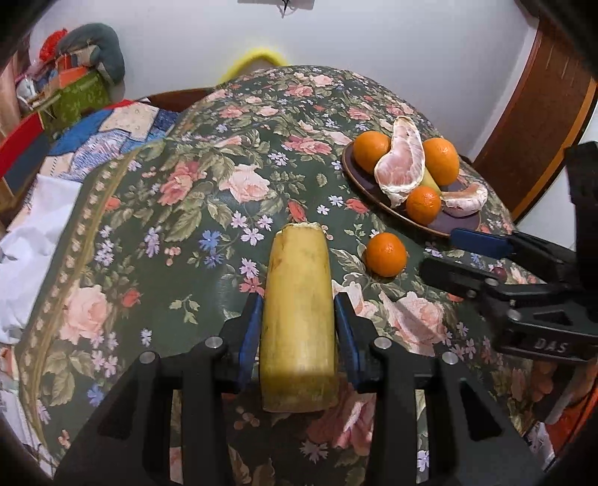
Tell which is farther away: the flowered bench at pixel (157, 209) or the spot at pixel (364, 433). The flowered bench at pixel (157, 209)
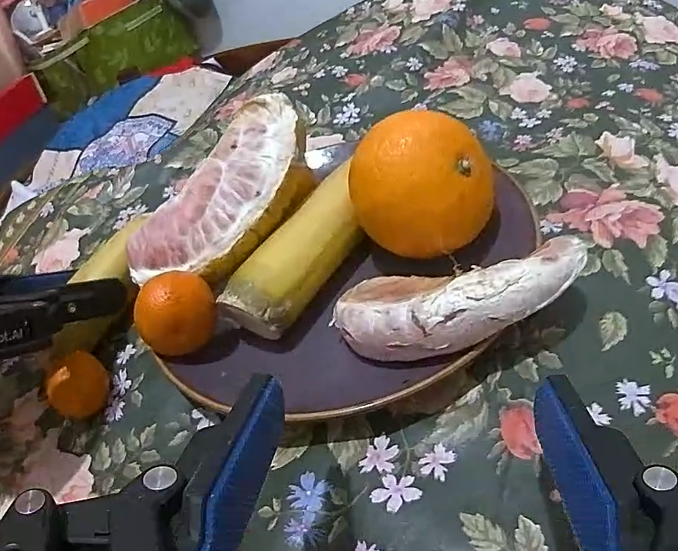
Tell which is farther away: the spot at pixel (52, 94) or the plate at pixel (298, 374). The spot at pixel (52, 94)
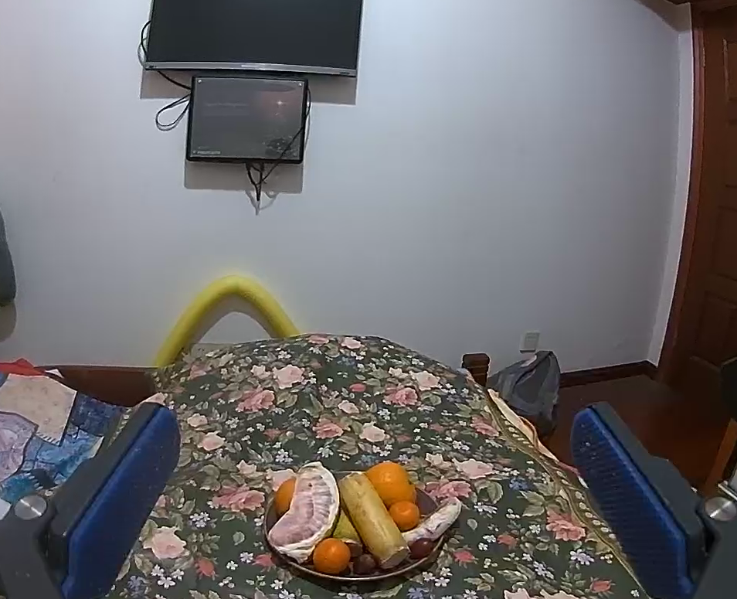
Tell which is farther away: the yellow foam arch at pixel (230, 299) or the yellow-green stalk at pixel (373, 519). The yellow foam arch
